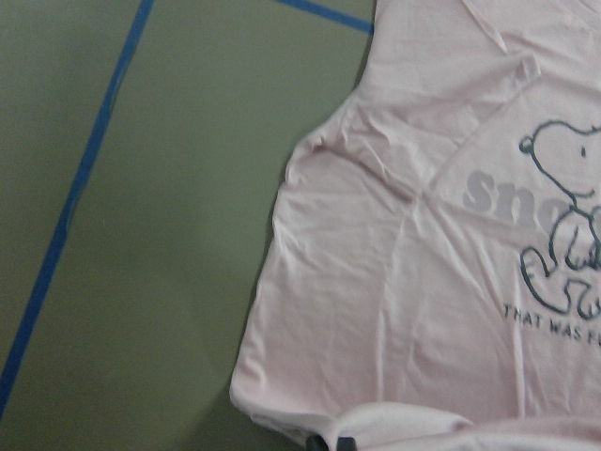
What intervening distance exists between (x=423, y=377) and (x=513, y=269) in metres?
0.120

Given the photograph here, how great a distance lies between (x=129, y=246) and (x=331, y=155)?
0.172 m

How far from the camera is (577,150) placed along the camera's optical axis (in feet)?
1.274

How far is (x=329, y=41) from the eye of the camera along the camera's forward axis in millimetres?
370

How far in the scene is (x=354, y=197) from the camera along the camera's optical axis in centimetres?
35.4

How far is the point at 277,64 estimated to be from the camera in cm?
36.2

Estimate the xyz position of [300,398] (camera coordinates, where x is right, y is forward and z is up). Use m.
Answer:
(-0.001, 0.328, -0.128)

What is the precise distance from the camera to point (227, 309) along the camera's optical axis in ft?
1.087

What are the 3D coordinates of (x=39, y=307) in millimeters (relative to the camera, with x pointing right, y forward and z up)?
(-188, 314, -57)

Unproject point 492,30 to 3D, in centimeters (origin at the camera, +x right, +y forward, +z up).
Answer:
(17.2, 39.1, 17.7)

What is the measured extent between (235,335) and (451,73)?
0.286 metres

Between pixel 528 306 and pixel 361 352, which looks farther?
pixel 528 306

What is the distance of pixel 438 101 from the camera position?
0.375m

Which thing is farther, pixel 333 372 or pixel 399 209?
pixel 399 209

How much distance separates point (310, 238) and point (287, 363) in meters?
0.097

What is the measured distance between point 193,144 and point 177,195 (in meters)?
0.043

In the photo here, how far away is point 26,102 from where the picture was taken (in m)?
0.330

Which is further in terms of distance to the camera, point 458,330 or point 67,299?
point 458,330

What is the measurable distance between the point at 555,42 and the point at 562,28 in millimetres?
17

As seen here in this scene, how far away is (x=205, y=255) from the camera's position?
0.334 m

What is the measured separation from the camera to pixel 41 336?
0.311m
